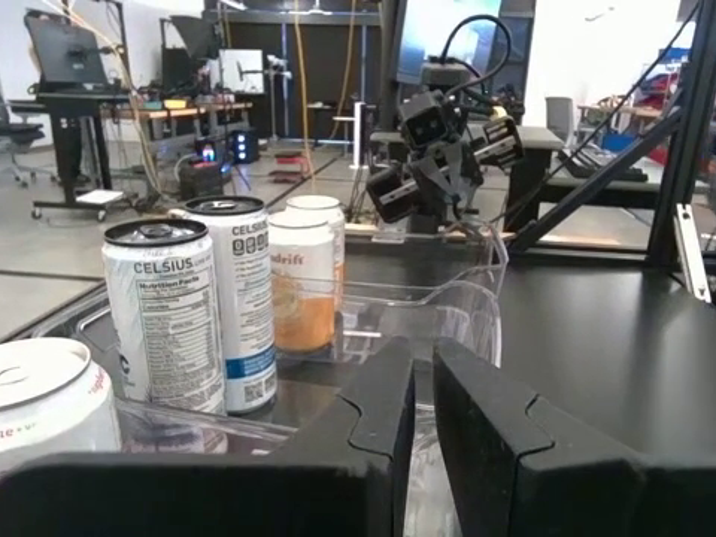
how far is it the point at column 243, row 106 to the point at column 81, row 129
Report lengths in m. 1.552 meters
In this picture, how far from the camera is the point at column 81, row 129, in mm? 4781 millimeters
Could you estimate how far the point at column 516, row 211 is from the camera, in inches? 41.8 inches
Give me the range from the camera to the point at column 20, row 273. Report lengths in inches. 137.1 inches
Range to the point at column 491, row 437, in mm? 67 millimeters
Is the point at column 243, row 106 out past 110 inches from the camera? Yes
